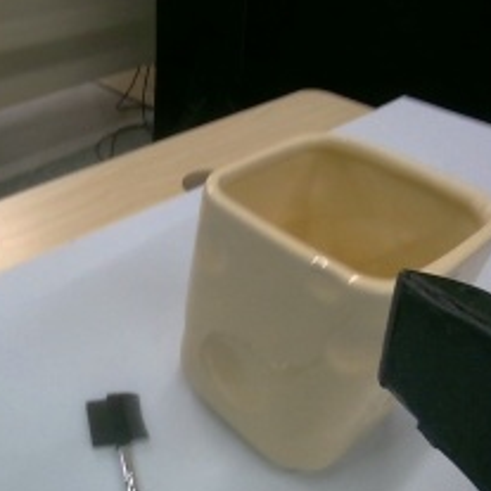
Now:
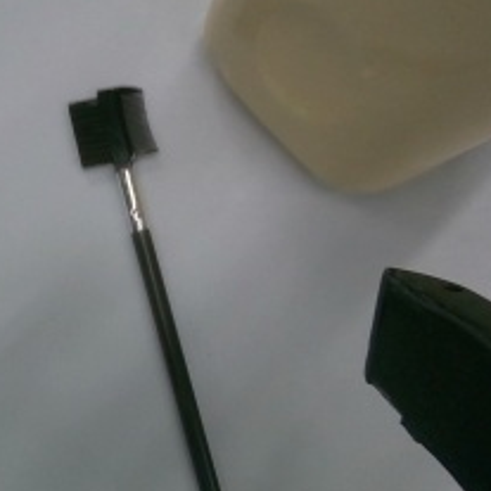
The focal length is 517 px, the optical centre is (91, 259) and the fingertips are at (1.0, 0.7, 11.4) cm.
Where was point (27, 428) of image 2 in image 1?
out of view
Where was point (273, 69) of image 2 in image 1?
[220, 377]
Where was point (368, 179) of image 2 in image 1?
[307, 455]
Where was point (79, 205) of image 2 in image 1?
[87, 473]
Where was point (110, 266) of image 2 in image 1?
out of view
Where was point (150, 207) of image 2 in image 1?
[142, 479]
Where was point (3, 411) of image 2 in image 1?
out of view
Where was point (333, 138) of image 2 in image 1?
[267, 422]
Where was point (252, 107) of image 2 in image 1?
[216, 408]
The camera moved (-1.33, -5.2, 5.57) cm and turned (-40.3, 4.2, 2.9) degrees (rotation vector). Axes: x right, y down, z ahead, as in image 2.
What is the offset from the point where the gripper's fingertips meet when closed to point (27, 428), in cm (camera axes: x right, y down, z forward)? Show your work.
Match in image 1: out of view, so can't triangulate
Depth by eye ≈ 15.0 cm
Right of the camera = (x - centre x) · depth / focal length = (27 - 91) · 15.0 / 517 = -1.9 cm
Down from the camera = (y - centre y) · depth / focal length = (428 - 259) · 15.0 / 517 = 4.9 cm
Offset = (right, down, depth) - fingertips = (-1.9, 4.9, 15.0) - (1.0, 0.7, 11.4) = (-2.9, 4.2, 3.6) cm
Between the fingers? no
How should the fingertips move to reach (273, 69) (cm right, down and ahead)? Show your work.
Match in image 1: (220, 377)
Lens distortion: small
With the camera's turn undone = (220, 377) rotated by (40.3, -4.2, -2.9) degrees = (186, -15)
Disparity in x = 186 - 273 = -87 px
Pixels from centre = 186 - 91 = 95 px
Depth = (focal length · move right - pixels from centre · move ahead) / disparity = (517 · (-1.33) - 95 · 5.57) / (-87) = (-687.61 - 529.15) / (-87) = -1216.76 / (-87) = 14.0 cm
Right of the camera = (x - centre x) · depth / focal length = (273 - 91) · 14.0 / 517 = 4.9 cm
Down from the camera = (y - centre y) · depth / focal length = (69 - 259) · 14.0 / 517 = -5.1 cm
Offset = (right, down, depth) - fingertips = (4.9, -5.1, 14.0) - (1.0, 0.7, 11.4) = (3.9, -5.8, 2.6) cm
Between the fingers? no
